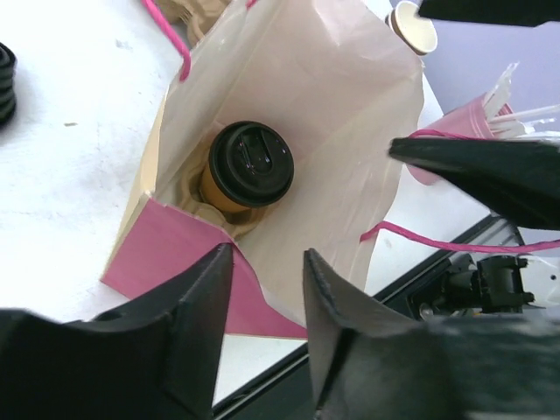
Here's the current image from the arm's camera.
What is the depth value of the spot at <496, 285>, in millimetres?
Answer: It's 485 millimetres away.
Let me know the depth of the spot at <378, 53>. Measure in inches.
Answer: 9.9 inches.
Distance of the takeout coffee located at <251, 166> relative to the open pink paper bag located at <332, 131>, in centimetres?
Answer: 8.4 centimetres or so.
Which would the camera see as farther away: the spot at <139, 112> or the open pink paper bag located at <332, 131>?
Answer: That would be the spot at <139, 112>.
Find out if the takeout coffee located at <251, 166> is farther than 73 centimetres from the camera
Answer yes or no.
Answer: no
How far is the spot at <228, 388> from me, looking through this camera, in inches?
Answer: I'd estimate 15.2 inches.
